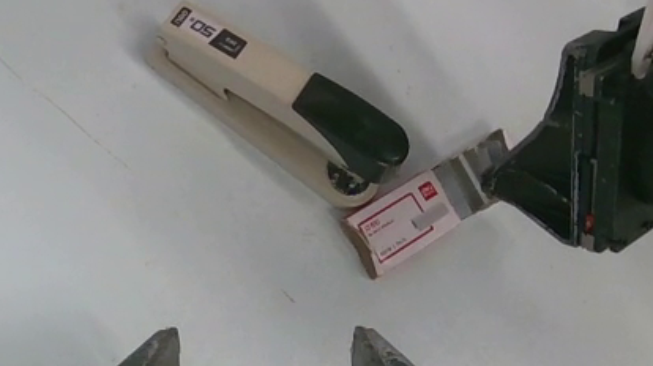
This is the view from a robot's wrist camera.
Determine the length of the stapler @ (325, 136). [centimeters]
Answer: 14.5 cm.
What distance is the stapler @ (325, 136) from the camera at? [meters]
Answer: 0.324 m.
